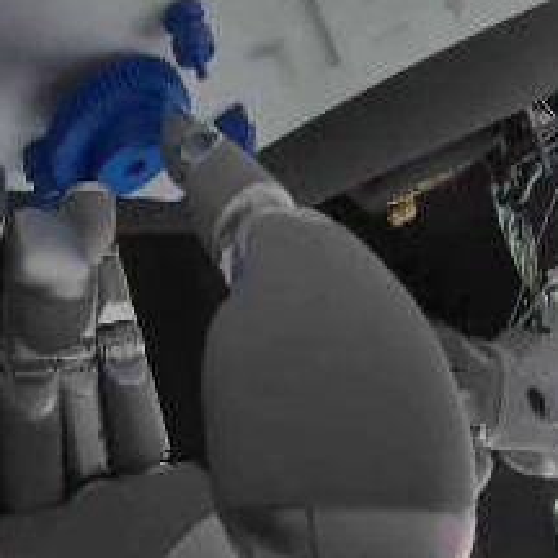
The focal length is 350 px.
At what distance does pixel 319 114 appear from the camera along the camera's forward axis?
24.0 centimetres

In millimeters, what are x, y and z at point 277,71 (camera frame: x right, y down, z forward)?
(3, -80, 160)

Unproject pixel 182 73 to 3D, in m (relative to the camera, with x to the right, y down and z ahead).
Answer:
(-0.037, -0.068, 0.130)

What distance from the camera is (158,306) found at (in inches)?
30.40

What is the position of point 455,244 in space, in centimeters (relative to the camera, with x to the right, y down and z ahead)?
(146.8, -21.4, 277.1)

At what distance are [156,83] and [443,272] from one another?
121.87 inches

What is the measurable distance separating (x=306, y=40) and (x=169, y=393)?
0.71 meters

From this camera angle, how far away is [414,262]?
296.0 cm

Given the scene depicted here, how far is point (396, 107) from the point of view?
0.31m

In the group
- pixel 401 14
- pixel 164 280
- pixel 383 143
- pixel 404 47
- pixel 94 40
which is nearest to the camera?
pixel 94 40

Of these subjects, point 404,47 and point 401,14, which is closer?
point 401,14

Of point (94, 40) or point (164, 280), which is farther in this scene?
point (164, 280)

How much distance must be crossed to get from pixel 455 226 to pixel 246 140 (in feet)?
9.75

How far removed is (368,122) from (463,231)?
2794 mm

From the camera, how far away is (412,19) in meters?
0.15

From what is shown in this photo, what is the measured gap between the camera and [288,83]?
0.582 ft

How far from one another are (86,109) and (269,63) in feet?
0.28

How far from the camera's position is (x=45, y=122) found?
0.366ft

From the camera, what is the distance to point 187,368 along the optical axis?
0.82 metres

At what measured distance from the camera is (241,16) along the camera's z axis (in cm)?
11.3

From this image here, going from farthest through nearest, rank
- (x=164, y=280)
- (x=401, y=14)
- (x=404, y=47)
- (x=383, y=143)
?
(x=164, y=280) → (x=383, y=143) → (x=404, y=47) → (x=401, y=14)

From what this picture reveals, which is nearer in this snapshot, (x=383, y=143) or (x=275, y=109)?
(x=275, y=109)

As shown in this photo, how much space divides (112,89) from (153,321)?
697 millimetres
